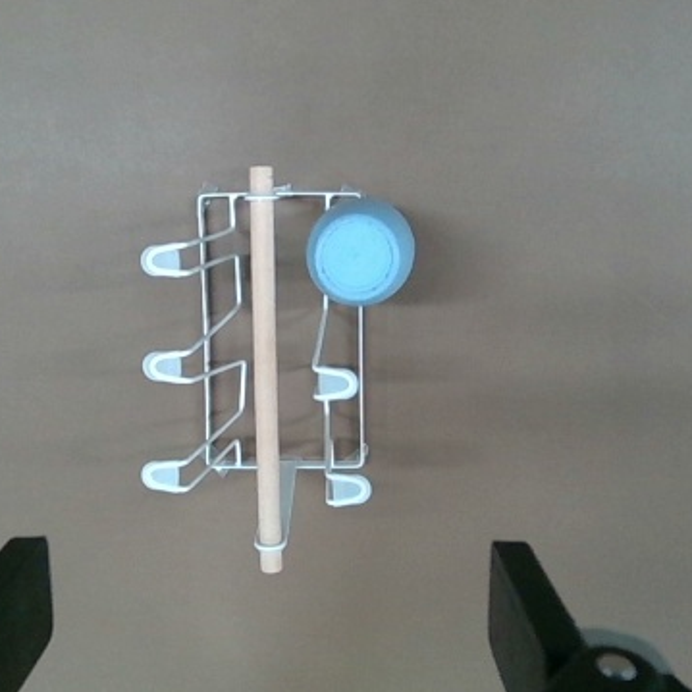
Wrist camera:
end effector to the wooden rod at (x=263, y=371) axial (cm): 28.4
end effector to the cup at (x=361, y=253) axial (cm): 29.3
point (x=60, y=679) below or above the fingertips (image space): below
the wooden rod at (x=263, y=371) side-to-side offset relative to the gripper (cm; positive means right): -2.2
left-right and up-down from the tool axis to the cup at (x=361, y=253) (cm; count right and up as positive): [3.7, 6.7]
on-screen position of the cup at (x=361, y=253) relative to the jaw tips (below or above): above
